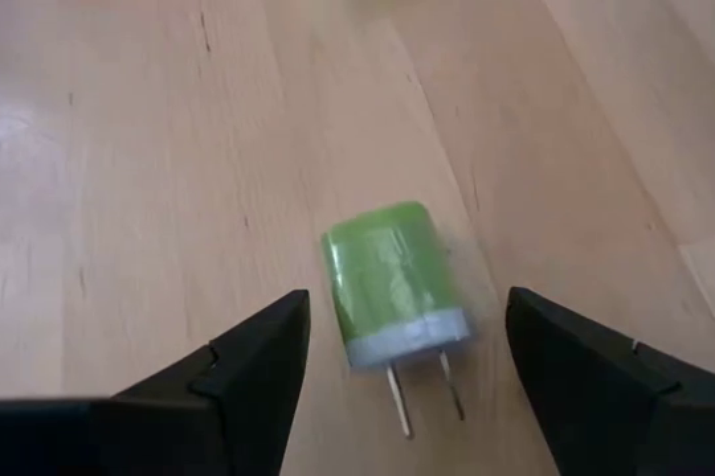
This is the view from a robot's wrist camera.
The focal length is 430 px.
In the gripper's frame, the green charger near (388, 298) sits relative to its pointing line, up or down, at 0.010 metres up.
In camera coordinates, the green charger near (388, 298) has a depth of 0.094 metres.
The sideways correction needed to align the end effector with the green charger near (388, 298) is 0.007 metres left.
